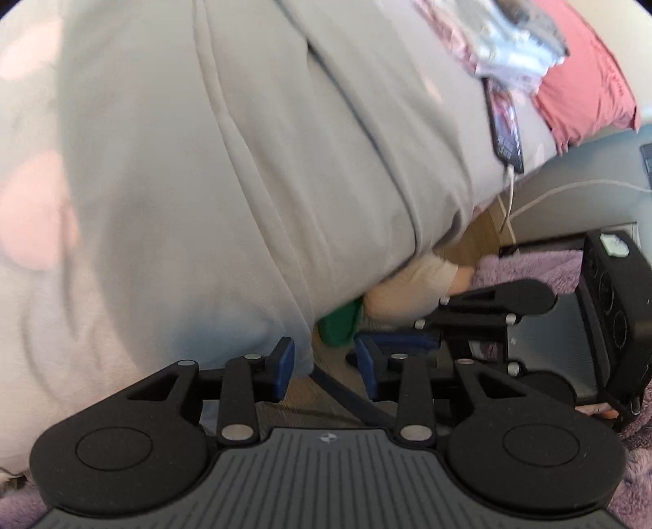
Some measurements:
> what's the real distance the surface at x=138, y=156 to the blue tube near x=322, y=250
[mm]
Not visible
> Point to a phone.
x=507, y=130
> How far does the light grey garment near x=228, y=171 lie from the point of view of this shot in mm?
Around 159 millimeters
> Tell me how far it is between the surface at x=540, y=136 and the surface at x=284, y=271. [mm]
Around 554 millimeters
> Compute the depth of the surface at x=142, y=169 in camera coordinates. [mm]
Around 139 millimeters
